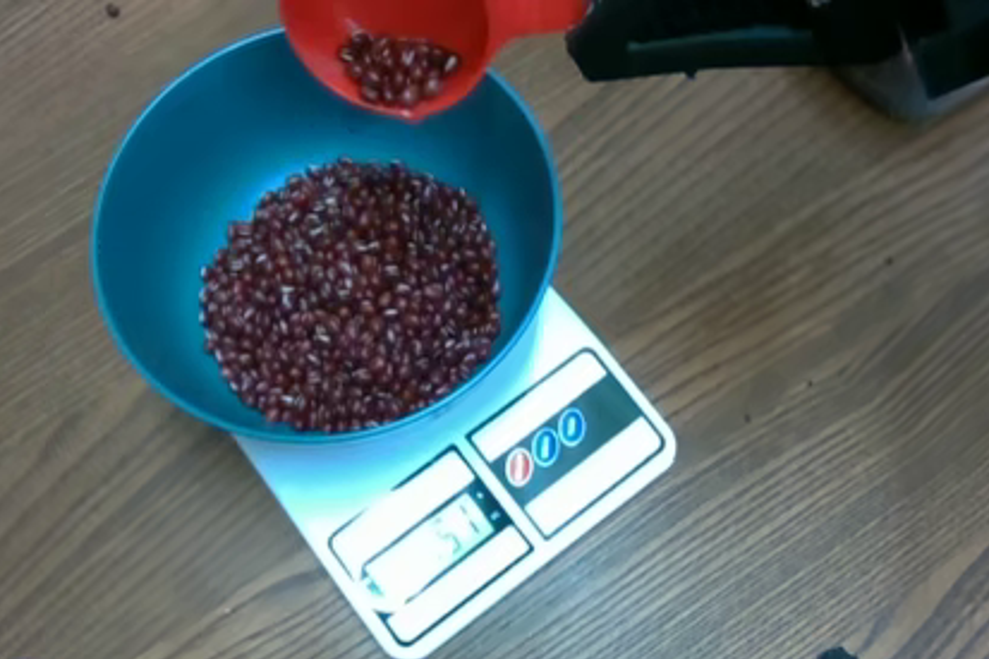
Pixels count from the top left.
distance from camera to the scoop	24 cm
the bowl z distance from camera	30 cm
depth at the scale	33 cm
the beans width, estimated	13 cm
